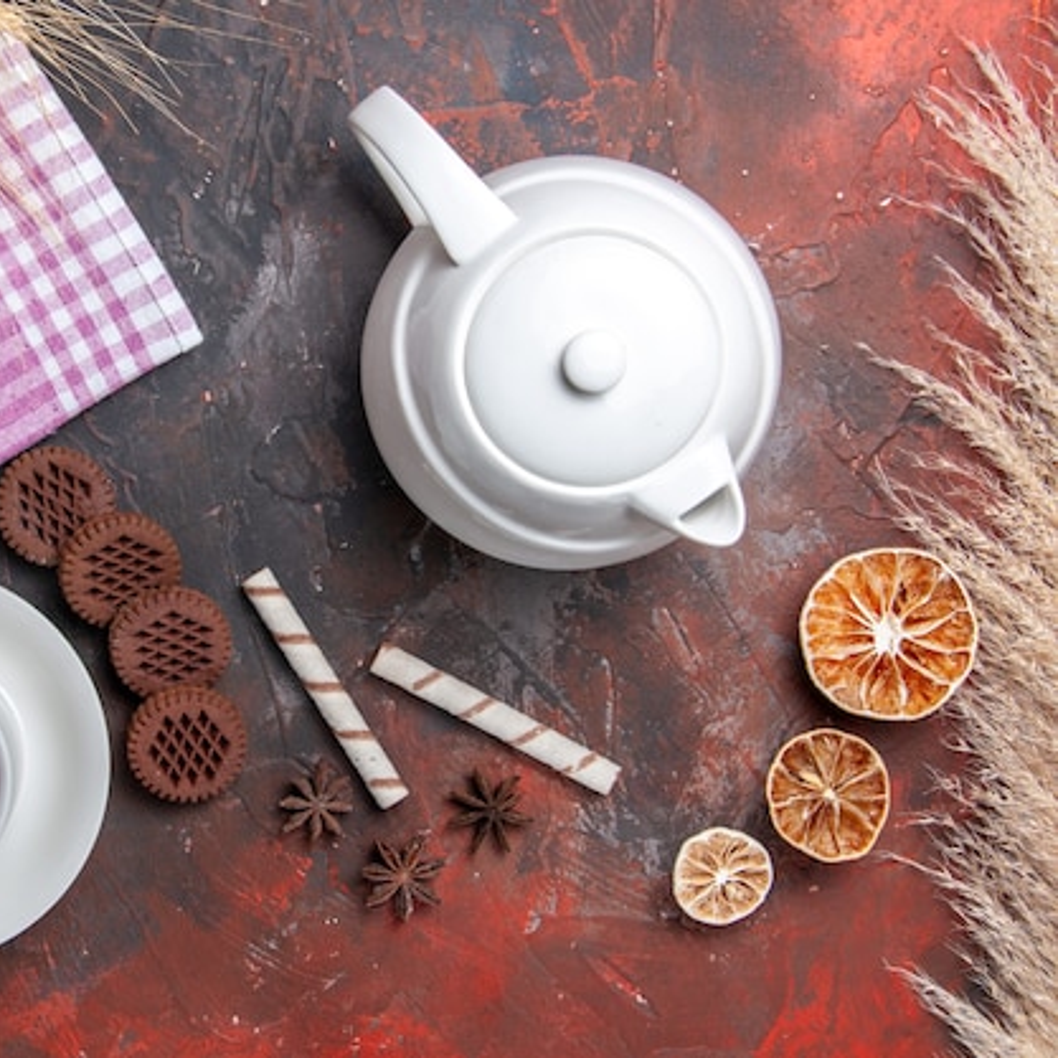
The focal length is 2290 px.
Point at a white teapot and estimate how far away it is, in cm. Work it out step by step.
Position in the image: (564, 353)
Opposite edges: (361, 105), (721, 541)
Size in the image = sqrt((721 - 361)^2 + (541 - 105)^2) = 565 px
Real size: about 18.8 cm
Depth = focal length * real size / size in the image = 2290 * 18.8 / 565 = 76.2 cm
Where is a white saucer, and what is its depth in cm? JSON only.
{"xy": [44, 780], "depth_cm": 83.7}
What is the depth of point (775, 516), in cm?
89.2
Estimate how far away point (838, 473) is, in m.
0.89
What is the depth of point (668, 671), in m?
0.89
